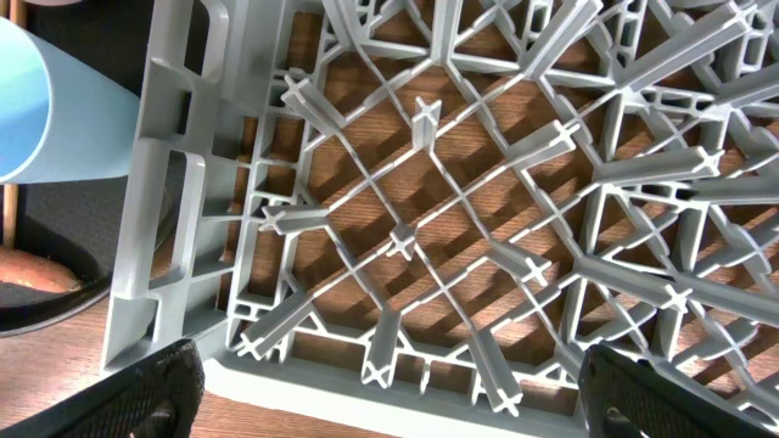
With one ping from a sonar on the camera, would it pick up the echo off the carrot at column 31, row 274 before the one off the cup at column 50, row 116?
[A] yes [B] no
Answer:
B
Is it correct to say that the cup at column 50, row 116 sits farther from the camera than the carrot at column 31, row 274?
[A] no [B] yes
Answer:
A
